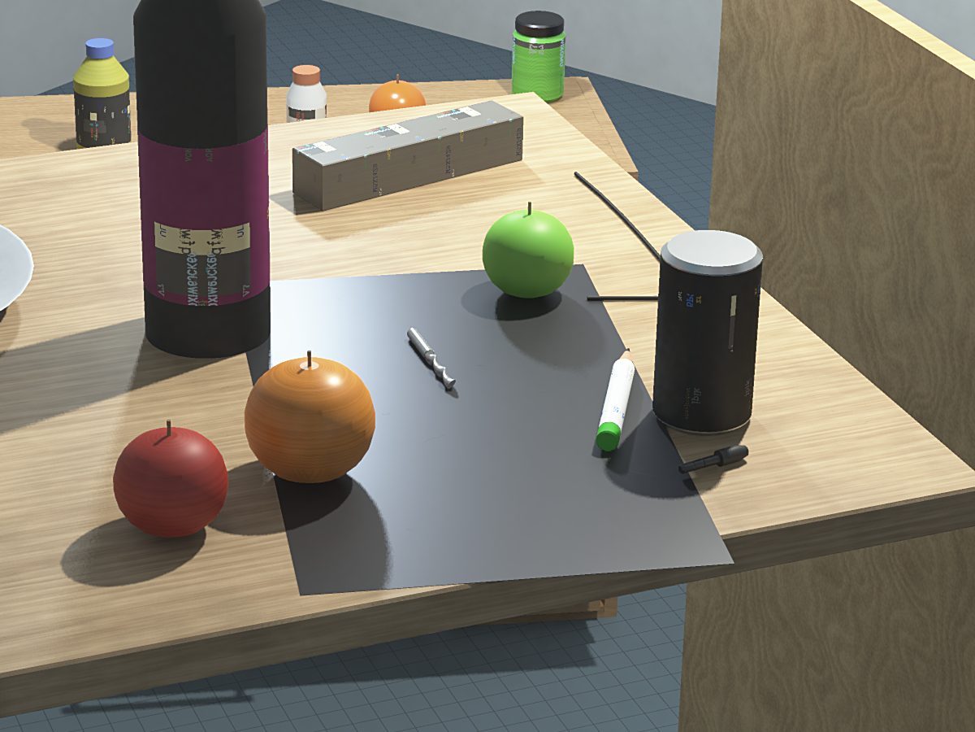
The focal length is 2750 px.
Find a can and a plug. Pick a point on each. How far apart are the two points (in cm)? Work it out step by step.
Can: at (707, 332), depth: about 177.1 cm
Plug: at (717, 459), depth: about 176.5 cm
Gap across the image: about 8.2 cm
Depth gap = 177.1 - 176.5 = 0.6 cm
Distance = sqrt(gap across the image^2 + depth gap^2) = sqrt(8.2^2 + 0.6^2) = 8.2 cm
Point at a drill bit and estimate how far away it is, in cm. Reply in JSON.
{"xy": [430, 356], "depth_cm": 189.4}
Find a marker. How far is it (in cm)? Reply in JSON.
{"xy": [616, 403], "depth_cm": 181.5}
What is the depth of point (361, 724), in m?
3.099
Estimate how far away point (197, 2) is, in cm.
179.4
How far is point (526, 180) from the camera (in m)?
2.197
